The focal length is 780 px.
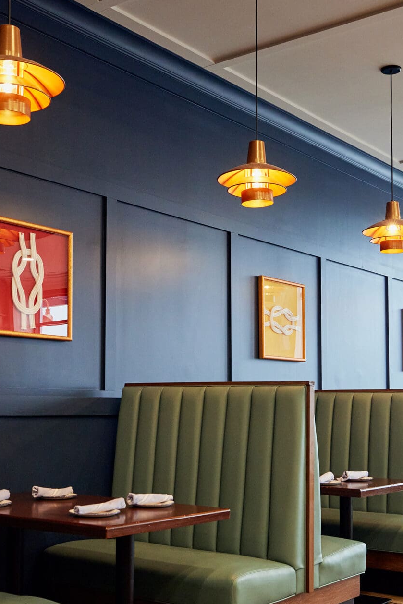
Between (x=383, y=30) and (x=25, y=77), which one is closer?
(x=25, y=77)

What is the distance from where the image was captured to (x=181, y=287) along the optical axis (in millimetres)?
4941

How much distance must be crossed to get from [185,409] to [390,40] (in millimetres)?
2748

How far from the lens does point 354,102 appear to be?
5.99 meters

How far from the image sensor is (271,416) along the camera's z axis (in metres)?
3.46

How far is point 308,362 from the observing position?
20.0ft

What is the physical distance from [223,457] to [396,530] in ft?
4.49

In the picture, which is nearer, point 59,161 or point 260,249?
point 59,161

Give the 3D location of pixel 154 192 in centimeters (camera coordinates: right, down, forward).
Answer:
(-29, -66, 483)

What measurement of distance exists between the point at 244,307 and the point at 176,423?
178 cm

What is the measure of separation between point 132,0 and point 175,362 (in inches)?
81.0

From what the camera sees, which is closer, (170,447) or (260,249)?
(170,447)

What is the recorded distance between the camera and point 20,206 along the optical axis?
400 cm

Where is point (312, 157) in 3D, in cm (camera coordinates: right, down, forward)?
(90, -117, 646)

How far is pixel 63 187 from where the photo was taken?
13.9 ft

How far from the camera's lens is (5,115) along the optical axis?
9.45 ft

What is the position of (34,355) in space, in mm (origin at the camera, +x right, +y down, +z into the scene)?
(-847, 270, 3955)

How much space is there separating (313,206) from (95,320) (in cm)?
265

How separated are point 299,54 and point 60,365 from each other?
2.59 m

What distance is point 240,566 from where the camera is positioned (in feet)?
10.0

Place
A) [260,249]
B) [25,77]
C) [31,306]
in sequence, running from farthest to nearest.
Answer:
[260,249] > [31,306] > [25,77]

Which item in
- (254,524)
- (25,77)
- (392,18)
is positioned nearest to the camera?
(25,77)

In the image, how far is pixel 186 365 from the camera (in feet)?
16.1
